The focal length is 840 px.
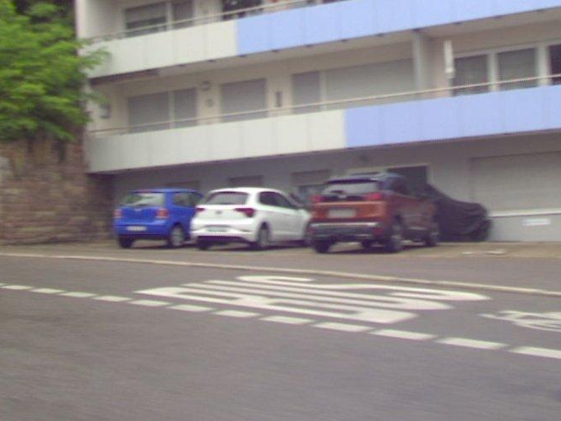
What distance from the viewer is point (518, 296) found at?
944 cm

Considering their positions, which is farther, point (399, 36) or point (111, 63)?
point (111, 63)

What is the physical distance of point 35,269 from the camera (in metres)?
14.5

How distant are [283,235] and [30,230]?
299 inches

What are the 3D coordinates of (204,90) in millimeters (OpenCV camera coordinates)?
(-2283, -3501, 25239)

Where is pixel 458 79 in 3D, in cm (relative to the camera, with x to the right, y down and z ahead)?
(476, -341, 2218)

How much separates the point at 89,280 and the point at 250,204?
7.09m

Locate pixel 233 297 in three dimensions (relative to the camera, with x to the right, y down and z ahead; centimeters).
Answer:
(-54, 100, 1006)

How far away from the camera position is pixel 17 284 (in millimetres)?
12054

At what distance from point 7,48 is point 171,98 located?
5.19m

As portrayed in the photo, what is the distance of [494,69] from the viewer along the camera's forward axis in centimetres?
2154

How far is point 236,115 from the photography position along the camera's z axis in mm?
23139

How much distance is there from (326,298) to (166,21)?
18.6 meters

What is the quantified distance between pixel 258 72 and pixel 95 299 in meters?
15.2

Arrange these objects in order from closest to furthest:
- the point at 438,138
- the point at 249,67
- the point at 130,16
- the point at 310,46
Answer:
1. the point at 438,138
2. the point at 310,46
3. the point at 249,67
4. the point at 130,16

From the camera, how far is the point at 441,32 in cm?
2159

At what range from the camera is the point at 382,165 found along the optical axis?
2274 cm

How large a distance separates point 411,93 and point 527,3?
13.4ft

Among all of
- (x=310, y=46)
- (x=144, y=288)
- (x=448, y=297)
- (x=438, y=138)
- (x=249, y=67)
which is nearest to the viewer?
(x=448, y=297)

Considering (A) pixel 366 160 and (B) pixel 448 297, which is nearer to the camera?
(B) pixel 448 297

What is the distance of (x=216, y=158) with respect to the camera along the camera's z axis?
76.6 feet

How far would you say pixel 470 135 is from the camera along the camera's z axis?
793 inches
